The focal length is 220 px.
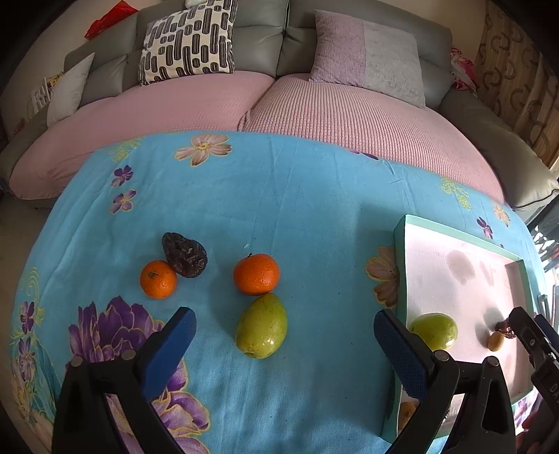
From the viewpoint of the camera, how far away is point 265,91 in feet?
1.91

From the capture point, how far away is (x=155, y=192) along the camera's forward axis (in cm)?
23.7

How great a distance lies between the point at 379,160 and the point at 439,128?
377mm

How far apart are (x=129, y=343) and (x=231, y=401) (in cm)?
10.6

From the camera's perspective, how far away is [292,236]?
0.723 ft

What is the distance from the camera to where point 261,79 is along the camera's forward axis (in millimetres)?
599

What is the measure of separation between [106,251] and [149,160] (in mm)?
161

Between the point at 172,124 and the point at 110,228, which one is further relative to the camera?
the point at 172,124

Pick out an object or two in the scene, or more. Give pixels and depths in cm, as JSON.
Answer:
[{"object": "blue flowered cloth", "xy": [280, 196], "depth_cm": 24.5}, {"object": "green mango", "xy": [261, 327], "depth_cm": 14.3}, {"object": "green-rimmed white tray", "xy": [402, 244], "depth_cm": 19.7}, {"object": "green fruit", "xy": [435, 330], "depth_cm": 13.9}, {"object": "dark dried fruit", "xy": [184, 259], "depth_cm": 16.9}]

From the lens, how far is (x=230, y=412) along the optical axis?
129 mm

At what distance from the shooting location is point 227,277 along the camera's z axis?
0.19m

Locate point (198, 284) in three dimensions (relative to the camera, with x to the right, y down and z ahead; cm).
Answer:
(-7.9, 3.6, 18.6)

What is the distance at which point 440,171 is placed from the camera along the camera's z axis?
0.35 m

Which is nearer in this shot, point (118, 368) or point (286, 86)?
point (118, 368)

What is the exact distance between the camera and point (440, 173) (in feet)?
1.14

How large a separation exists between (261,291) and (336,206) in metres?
0.14

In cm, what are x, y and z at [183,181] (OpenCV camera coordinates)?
(-13.0, -8.4, 24.9)

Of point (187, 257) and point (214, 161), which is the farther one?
point (214, 161)
